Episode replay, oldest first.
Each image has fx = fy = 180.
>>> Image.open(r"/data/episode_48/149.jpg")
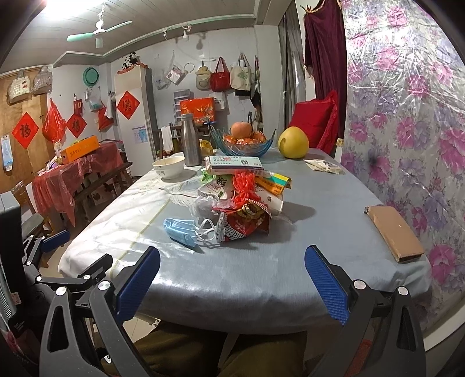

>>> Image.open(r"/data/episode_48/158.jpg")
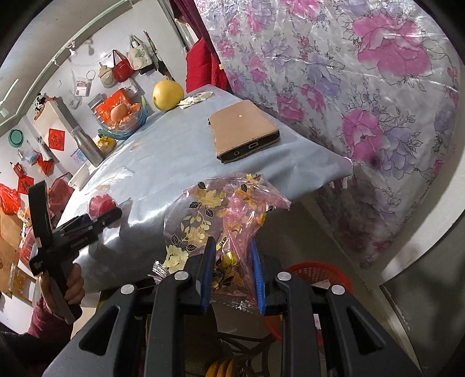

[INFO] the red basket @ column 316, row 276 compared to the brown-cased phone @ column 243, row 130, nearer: The brown-cased phone
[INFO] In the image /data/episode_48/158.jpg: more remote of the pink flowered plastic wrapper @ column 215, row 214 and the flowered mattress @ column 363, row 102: The flowered mattress
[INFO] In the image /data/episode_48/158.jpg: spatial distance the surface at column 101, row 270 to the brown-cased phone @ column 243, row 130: 33.1 centimeters
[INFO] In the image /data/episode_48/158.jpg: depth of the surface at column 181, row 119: 45.7 centimeters
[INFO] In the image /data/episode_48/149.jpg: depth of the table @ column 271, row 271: 24.5 centimeters
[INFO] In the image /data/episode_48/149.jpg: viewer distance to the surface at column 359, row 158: 61.7 centimeters
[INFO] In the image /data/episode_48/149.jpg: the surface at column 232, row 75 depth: 206.4 centimeters
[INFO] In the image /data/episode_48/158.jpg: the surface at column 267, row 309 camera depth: 6.2 centimeters
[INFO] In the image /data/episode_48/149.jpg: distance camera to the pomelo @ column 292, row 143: 64.6 centimeters
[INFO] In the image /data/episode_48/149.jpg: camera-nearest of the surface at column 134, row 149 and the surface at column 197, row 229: The surface at column 197, row 229
